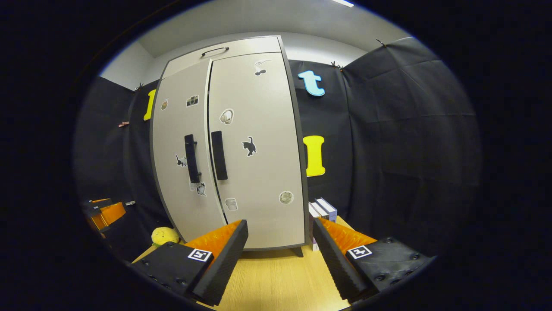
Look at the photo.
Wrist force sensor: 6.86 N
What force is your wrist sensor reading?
6.86 N
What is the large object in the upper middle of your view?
It is a pale two-door cabinet with stickers on its doors.
I need to know which is nearer the camera, the spot at (x=258, y=153) or the spot at (x=340, y=243). Tell me briefly.
the spot at (x=340, y=243)
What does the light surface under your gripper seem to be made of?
Light-coloured wood
What's farther from the viewpoint: the spot at (x=326, y=199) or the pale shoe cabinet at pixel (x=258, y=172)? Tell me briefly.
The spot at (x=326, y=199) is the farther one.
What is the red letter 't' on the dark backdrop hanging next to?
The letter 't' is actually light blue, not red, and it hangs to the right of the cabinet.
